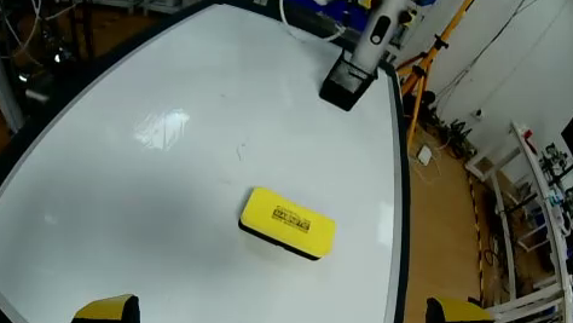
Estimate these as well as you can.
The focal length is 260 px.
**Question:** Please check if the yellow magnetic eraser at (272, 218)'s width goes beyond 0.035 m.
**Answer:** Yes

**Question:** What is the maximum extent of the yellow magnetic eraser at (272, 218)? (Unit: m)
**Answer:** 0.111 m

